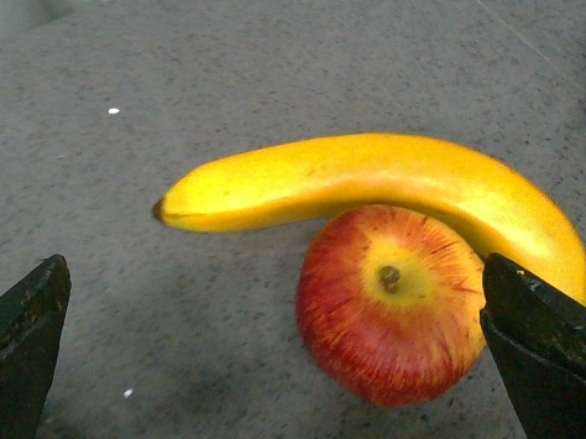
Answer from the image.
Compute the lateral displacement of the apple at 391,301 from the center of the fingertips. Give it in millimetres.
right: 48

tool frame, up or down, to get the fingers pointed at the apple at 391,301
down

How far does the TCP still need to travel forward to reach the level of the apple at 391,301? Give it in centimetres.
4.2

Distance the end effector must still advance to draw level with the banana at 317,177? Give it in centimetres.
11.3

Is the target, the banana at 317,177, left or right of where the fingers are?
right

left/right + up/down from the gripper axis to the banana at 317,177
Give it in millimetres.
right: 34, down: 49

